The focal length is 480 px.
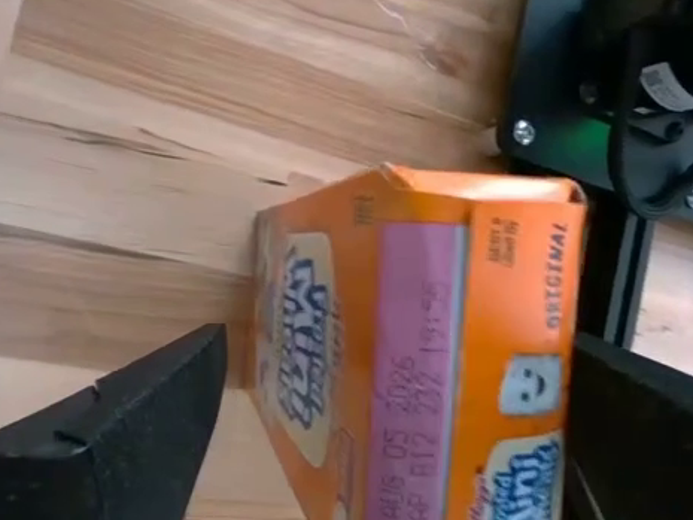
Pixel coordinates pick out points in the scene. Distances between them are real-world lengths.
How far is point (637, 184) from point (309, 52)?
157 mm

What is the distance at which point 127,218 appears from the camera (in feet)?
0.565

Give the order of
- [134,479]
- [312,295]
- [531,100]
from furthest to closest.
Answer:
[531,100] > [312,295] > [134,479]

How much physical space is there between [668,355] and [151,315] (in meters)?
0.265

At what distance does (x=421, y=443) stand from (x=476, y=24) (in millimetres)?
202

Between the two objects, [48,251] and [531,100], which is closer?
[48,251]

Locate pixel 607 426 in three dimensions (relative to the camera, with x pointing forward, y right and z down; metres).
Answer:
(0.083, 0.045, 0.029)

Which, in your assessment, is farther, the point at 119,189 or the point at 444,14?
the point at 444,14

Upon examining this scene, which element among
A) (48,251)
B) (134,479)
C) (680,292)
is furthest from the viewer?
(680,292)

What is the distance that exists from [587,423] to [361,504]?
0.044 metres

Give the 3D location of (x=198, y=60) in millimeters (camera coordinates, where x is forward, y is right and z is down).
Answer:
(178, -55, -74)

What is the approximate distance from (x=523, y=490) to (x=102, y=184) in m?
0.160

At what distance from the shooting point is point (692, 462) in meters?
0.066

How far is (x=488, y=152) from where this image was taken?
222 mm

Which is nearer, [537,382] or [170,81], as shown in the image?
[537,382]

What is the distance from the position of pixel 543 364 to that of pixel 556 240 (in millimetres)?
20

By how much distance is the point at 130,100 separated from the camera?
0.171 meters

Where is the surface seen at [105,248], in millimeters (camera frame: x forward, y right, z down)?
(170, -85, -4)

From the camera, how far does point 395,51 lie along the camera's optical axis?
20.5cm

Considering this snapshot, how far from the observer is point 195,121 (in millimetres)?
179

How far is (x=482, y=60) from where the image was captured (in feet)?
0.720

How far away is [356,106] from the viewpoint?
0.200 metres

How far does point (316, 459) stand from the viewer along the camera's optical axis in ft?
0.319
